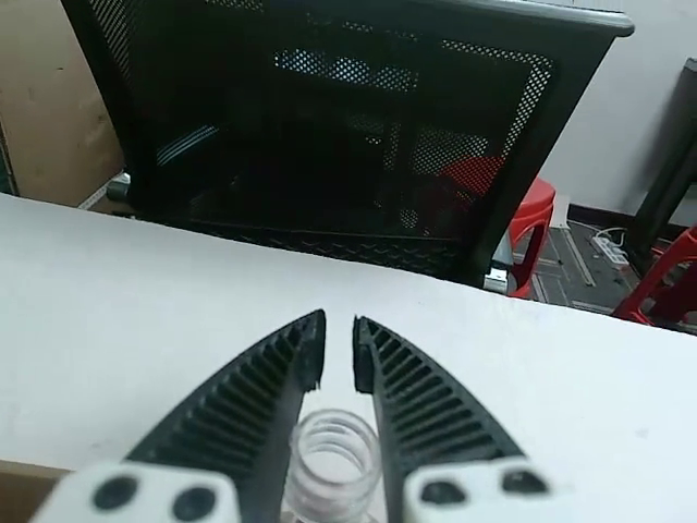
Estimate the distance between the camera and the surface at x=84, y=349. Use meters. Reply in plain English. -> In this image, the depth of the surface at x=84, y=349 is roughly 0.26 m.
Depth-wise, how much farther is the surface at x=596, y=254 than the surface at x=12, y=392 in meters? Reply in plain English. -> The extra depth of the surface at x=596, y=254 over the surface at x=12, y=392 is 1.70 m.
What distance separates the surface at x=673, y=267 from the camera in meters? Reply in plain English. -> From the lens, the surface at x=673, y=267 is about 1.39 m away.
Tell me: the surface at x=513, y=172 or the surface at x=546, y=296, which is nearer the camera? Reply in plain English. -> From the camera's viewpoint, the closer of the surface at x=513, y=172 and the surface at x=546, y=296 is the surface at x=513, y=172.
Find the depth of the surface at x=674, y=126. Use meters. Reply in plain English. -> The estimated depth of the surface at x=674, y=126 from the camera is 1.83 m.
